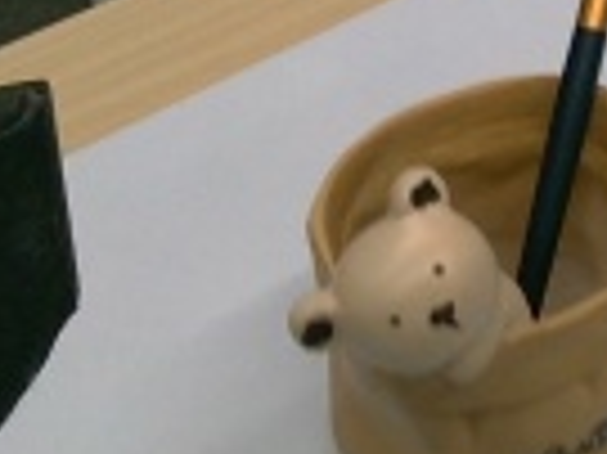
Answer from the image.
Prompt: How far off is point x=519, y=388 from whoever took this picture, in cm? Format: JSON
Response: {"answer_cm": 18.0}

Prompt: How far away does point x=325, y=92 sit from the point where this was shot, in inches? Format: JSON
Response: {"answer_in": 12.9}

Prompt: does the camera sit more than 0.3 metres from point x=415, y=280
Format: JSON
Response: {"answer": false}

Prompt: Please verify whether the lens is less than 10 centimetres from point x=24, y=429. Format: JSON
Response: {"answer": false}

